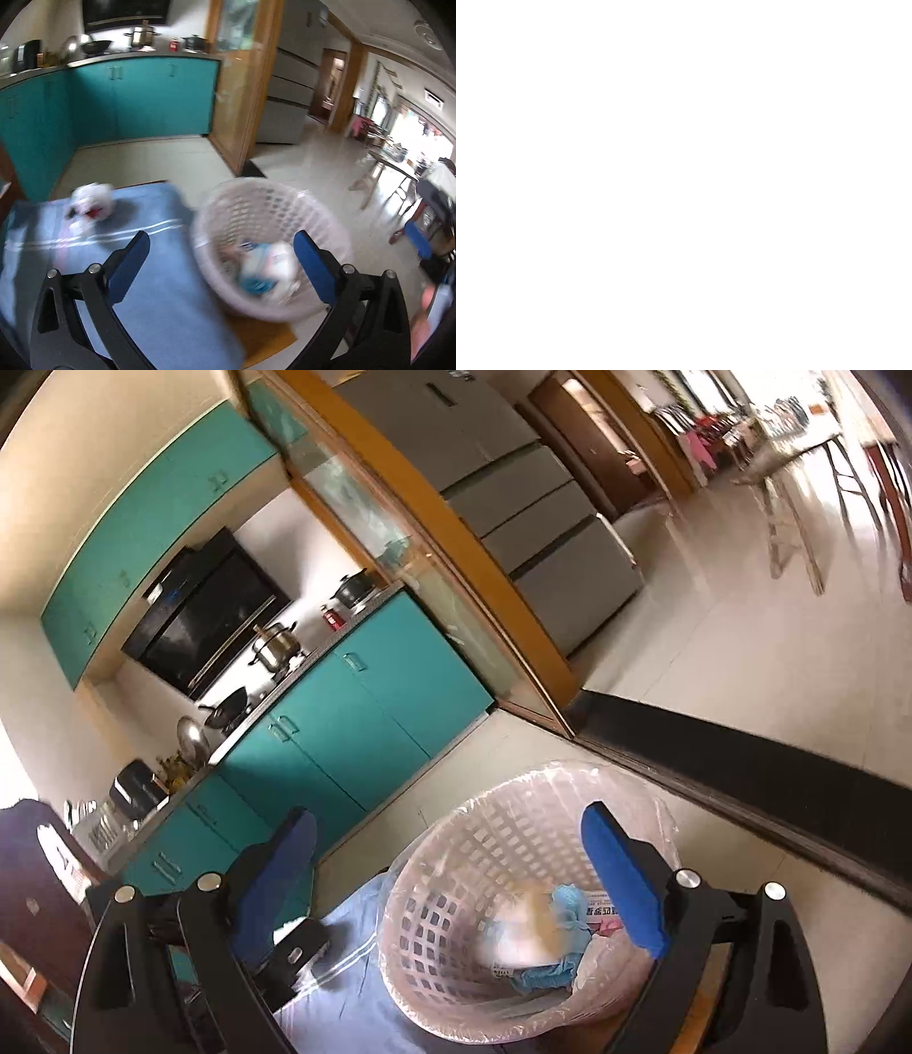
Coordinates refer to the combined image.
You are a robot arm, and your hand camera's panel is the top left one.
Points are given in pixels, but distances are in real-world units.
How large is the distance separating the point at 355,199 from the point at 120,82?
219.2cm

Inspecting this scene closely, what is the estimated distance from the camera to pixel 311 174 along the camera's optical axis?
1.43m

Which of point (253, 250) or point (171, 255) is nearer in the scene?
point (171, 255)

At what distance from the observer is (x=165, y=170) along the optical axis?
1146mm

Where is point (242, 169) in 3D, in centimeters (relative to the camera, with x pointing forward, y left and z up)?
(122.6, -15.1, 9.8)

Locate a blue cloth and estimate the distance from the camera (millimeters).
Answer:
(159, 285), 205 millimeters

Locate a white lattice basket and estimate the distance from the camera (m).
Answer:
[228, 211], 0.356 m

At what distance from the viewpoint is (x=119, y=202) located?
301 mm

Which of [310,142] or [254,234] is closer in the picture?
[254,234]

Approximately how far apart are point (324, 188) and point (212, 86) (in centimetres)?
128.2

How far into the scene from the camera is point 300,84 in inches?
55.35

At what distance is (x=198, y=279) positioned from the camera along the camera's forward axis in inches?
8.88

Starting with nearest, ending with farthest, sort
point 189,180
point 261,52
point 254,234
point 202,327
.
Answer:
point 202,327 → point 254,234 → point 261,52 → point 189,180

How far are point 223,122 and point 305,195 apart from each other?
44.32 inches

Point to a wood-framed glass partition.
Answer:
(239, 85)

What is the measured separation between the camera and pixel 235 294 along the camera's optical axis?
0.17 m

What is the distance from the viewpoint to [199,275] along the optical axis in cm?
23.3

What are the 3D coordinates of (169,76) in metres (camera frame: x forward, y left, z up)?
(1.155, 0.409, 0.846)

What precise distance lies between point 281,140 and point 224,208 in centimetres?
165.6

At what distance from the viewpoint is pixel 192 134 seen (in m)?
1.57
